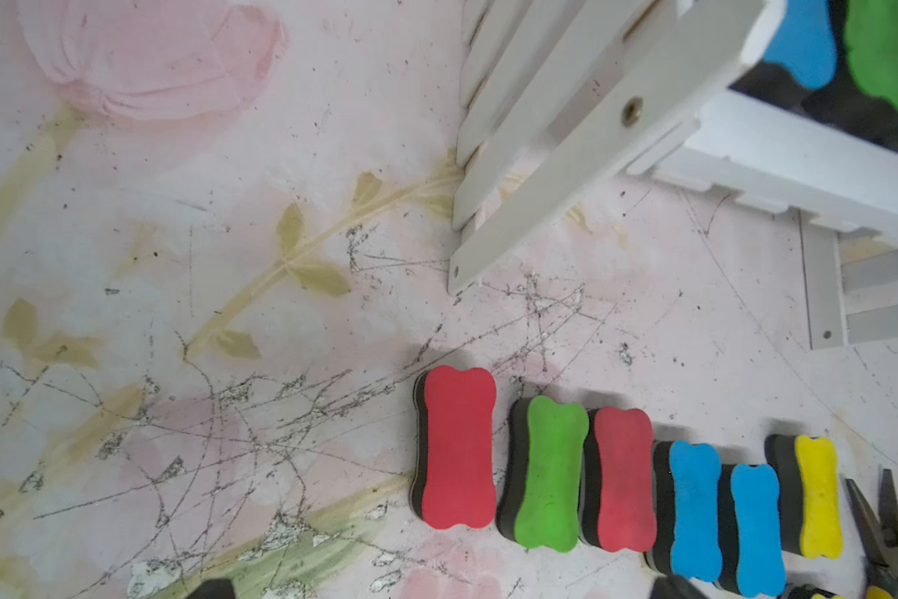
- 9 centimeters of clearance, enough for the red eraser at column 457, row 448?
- yep
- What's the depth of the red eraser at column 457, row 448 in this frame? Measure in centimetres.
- ~20.9 centimeters
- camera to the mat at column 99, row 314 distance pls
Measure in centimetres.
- ~18.8 centimeters
